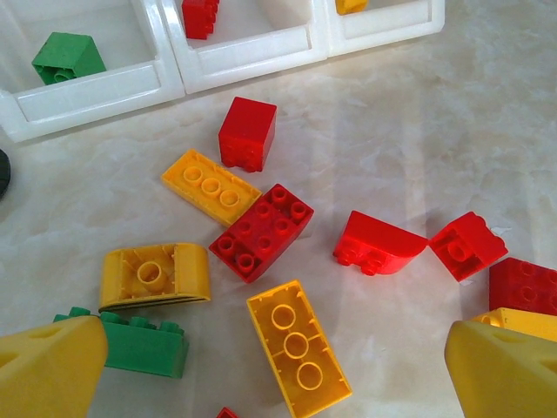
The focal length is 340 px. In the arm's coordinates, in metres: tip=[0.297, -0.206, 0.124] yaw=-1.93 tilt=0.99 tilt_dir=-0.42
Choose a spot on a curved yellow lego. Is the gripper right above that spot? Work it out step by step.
Curved yellow lego: pixel (155, 278)
Spot straight below the gripper: (256, 376)
Offset right in the picture ~ -0.063 m
Offset up in the picture ~ 0.051 m
Picture right, in the arm's axes = (cos(yaw), sin(yaw)) = (cos(-1.93), sin(-1.93)) = (-0.352, -0.936)
Picture up, in the arm's axes = (-sin(yaw), cos(yaw)) = (0.936, -0.352)
Move = offset right * picture right + offset up * picture up = -0.063 * (-0.352, -0.936) + 0.051 * (0.936, -0.352) = (0.070, 0.041) m
Target = tip + move = (0.297, -0.206) + (0.070, 0.041) = (0.367, -0.165) m
Distance to move = sqrt(0.070**2 + 0.041**2) = 0.081 m
Lined up (within 0.02 m)? 0.081 >= 0.02, so no
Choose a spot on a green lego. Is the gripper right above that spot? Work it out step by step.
Green lego: pixel (143, 345)
Spot straight below the gripper: (256, 376)
Offset right in the picture ~ -0.057 m
Offset up in the picture ~ 0.011 m
Picture right, in the arm's axes = (cos(yaw), sin(yaw)) = (cos(-1.93), sin(-1.93)) = (-0.352, -0.936)
Picture up, in the arm's axes = (-sin(yaw), cos(yaw)) = (0.936, -0.352)
Move = offset right * picture right + offset up * picture up = -0.057 * (-0.352, -0.936) + 0.011 * (0.936, -0.352) = (0.030, 0.049) m
Target = tip + move = (0.297, -0.206) + (0.030, 0.049) = (0.327, -0.157) m
Distance to move = sqrt(0.030**2 + 0.049**2) = 0.057 m
Lined up (within 0.02 m)? 0.057 >= 0.02, so no
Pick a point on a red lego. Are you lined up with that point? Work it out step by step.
Red lego: pixel (260, 231)
Spot straight below the gripper: (256, 376)
Offset right in the picture ~ -0.001 m
Offset up in the picture ~ 0.080 m
Picture right, in the arm's axes = (cos(yaw), sin(yaw)) = (cos(-1.93), sin(-1.93)) = (-0.352, -0.936)
Picture up, in the arm's axes = (-sin(yaw), cos(yaw)) = (0.936, -0.352)
Move = offset right * picture right + offset up * picture up = -0.001 * (-0.352, -0.936) + 0.080 * (0.936, -0.352) = (0.075, -0.027) m
Target = tip + move = (0.297, -0.206) + (0.075, -0.027) = (0.372, -0.233) m
Distance to move = sqrt(0.075**2 + (-0.027)**2) = 0.080 m
Lined up (within 0.02 m)? 0.080 >= 0.02, so no
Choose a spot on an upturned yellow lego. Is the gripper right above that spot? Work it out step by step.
Upturned yellow lego: pixel (298, 347)
Spot straight below the gripper: (256, 376)
Offset right in the picture ~ 0.020 m
Offset up in the picture ~ 0.013 m
Picture right, in the arm's axes = (cos(yaw), sin(yaw)) = (cos(-1.93), sin(-1.93)) = (-0.352, -0.936)
Picture up, in the arm's axes = (-sin(yaw), cos(yaw)) = (0.936, -0.352)
Move = offset right * picture right + offset up * picture up = 0.020 * (-0.352, -0.936) + 0.013 * (0.936, -0.352) = (0.005, -0.023) m
Target = tip + move = (0.297, -0.206) + (0.005, -0.023) = (0.302, -0.229) m
Distance to move = sqrt(0.005**2 + (-0.023)**2) = 0.024 m
Lined up (within 0.02 m)? 0.024 >= 0.02, so no
